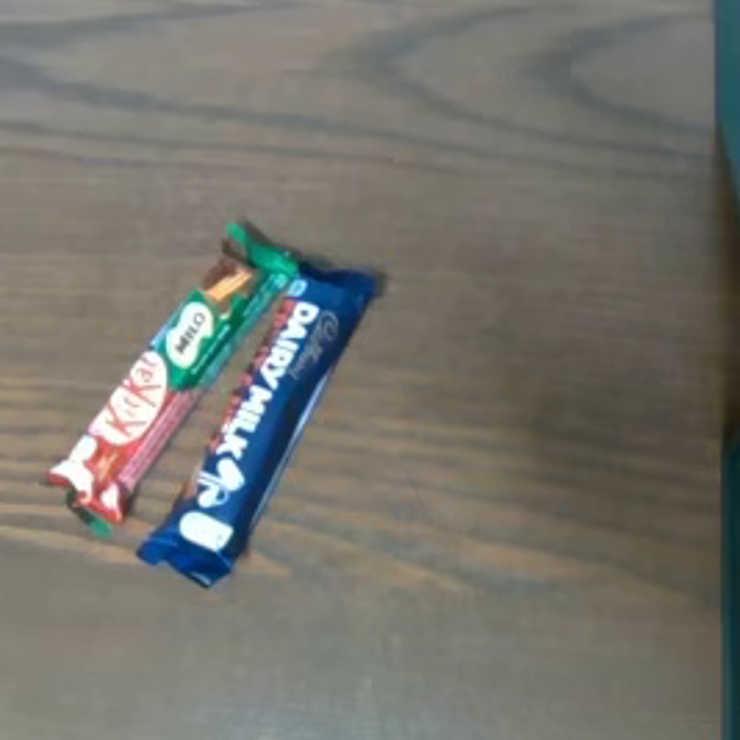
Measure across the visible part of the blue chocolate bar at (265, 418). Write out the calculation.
Physical size ≈ 14.3 cm
Opposite edges: (181, 568), (348, 271)
Apparent size = √((348 - 181)² + (568 - 271)²) = 341 px
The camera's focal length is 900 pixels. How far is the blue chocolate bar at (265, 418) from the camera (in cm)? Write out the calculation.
Depth = focal length × physical size / apparent size = 900 × 14.3 / 341 = 37.7 cm
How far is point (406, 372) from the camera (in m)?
0.386
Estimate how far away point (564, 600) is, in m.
0.352
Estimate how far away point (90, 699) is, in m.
0.358
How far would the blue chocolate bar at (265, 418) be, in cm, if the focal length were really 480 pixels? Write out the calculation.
Depth = focal length × physical size / apparent size = 480 × 14.3 / 341 = 20.1 cm
